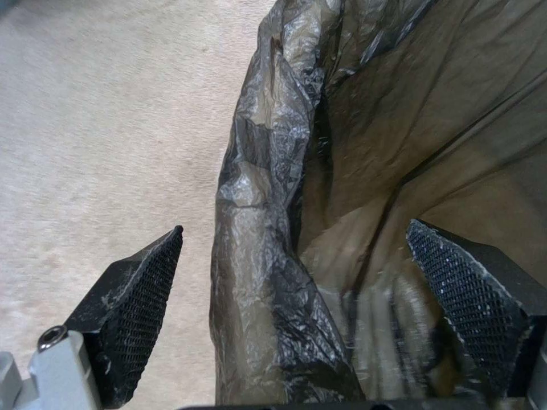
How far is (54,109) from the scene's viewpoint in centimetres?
40.4

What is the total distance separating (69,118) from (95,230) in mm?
145

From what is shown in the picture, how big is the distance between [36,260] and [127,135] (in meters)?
0.165

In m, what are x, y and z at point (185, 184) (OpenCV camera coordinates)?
(-0.124, -0.025, 0.392)

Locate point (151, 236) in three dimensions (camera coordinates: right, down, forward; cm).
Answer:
(-16.0, 2.8, 36.4)

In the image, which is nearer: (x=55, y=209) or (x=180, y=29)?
(x=55, y=209)

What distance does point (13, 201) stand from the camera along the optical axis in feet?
1.179

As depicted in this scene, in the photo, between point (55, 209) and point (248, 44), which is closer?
point (55, 209)

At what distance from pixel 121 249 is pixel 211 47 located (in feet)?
0.936

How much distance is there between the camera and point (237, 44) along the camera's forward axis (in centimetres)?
47.9

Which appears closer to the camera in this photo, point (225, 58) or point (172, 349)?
point (172, 349)

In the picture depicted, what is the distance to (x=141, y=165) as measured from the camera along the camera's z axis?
0.393m

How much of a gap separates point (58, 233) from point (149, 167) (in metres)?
0.128

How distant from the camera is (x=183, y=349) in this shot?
0.322 meters

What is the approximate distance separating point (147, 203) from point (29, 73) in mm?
252

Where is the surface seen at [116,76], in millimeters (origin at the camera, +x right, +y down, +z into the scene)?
(-247, -156, 433)

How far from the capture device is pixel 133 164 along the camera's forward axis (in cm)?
39.2

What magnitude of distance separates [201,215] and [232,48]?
0.235 metres

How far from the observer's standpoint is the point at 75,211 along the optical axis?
364mm

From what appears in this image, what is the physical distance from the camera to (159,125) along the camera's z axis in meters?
0.415

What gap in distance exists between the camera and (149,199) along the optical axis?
1.245 feet
